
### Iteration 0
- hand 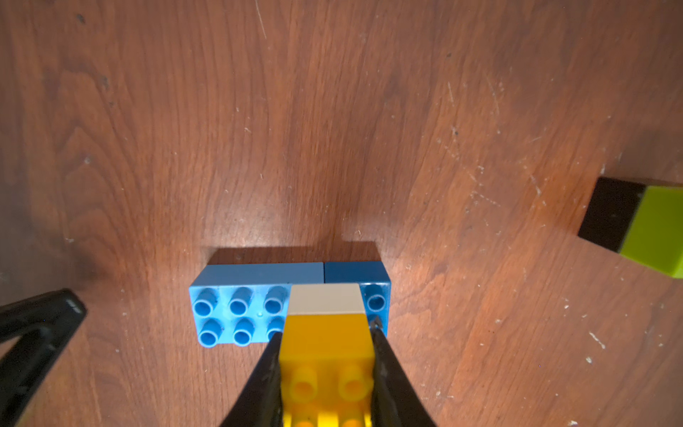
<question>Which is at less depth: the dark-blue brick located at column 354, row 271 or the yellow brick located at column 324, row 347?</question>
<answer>the yellow brick</answer>
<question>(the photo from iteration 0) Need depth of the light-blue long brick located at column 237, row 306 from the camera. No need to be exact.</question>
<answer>4 in, roughly.</answer>

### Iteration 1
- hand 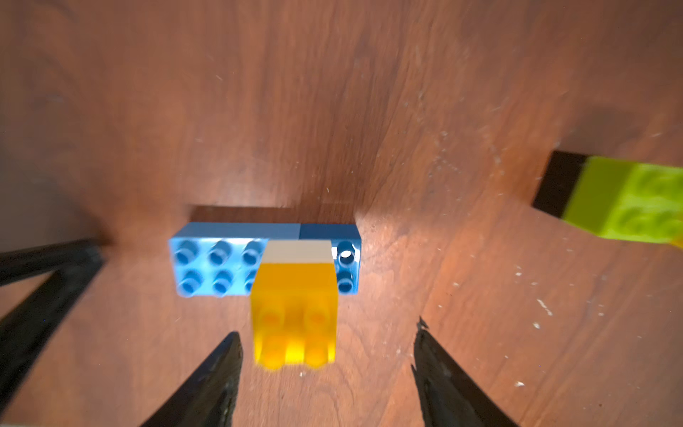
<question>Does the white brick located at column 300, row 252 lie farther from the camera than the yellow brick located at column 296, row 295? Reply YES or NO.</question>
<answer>YES</answer>
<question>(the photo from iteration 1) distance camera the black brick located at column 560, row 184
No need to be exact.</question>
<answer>5 in, roughly.</answer>
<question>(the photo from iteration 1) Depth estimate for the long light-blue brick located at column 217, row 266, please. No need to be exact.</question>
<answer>Approximately 5 in.</answer>
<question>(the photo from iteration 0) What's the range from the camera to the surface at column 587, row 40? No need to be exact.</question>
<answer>About 4 in.</answer>
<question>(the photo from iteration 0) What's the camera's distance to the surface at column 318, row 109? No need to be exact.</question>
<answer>Roughly 4 in.</answer>
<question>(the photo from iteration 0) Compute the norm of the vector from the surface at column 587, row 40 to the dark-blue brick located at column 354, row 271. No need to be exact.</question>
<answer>Around 5 in.</answer>
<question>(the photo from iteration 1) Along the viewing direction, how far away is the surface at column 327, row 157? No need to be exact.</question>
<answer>Estimated at 5 in.</answer>
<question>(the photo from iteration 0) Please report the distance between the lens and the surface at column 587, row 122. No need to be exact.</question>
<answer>It's about 4 in away.</answer>
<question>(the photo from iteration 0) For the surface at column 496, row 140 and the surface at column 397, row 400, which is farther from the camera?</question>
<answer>The surface at column 496, row 140 is more distant.</answer>
